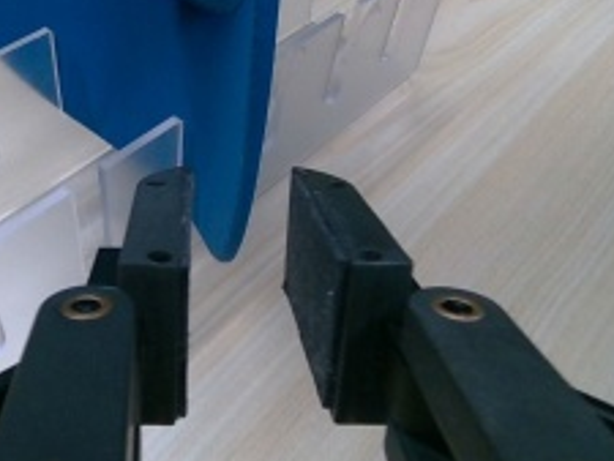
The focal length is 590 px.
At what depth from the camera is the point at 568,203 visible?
25.9cm

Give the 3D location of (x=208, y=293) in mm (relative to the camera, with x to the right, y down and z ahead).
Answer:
(-36, 23, 210)

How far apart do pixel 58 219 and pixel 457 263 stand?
0.483 feet

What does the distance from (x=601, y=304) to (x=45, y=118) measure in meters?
0.212

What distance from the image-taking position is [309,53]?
0.207 m

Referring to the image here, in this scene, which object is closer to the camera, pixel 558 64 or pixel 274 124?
pixel 274 124

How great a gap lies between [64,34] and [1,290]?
97 mm

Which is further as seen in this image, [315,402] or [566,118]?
[566,118]

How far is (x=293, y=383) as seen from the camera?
195mm

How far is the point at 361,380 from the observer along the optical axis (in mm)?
87

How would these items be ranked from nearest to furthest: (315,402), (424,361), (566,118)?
(424,361) < (315,402) < (566,118)

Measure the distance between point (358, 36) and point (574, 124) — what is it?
121mm

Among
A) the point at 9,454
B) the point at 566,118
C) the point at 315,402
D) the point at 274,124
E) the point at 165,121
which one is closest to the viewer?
the point at 9,454

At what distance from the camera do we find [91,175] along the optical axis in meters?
0.151

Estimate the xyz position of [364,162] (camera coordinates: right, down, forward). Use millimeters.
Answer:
(23, -29, 261)

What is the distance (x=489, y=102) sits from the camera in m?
0.295

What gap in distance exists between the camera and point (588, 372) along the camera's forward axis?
21.2cm

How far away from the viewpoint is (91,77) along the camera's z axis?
0.196 meters

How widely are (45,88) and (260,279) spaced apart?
105 millimetres

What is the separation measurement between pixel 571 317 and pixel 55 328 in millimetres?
199

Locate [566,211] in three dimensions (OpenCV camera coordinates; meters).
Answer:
(0.101, -0.008, 0.256)

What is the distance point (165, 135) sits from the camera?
0.163 meters

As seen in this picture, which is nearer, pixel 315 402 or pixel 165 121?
pixel 165 121
